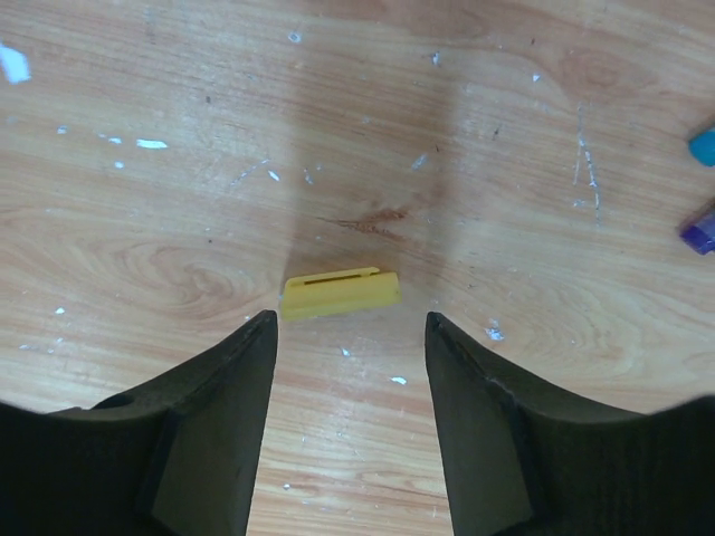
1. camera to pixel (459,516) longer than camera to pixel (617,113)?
No
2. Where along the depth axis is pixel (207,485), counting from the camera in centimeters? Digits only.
7.9
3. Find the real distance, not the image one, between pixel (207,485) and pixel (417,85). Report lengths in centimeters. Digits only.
11.2
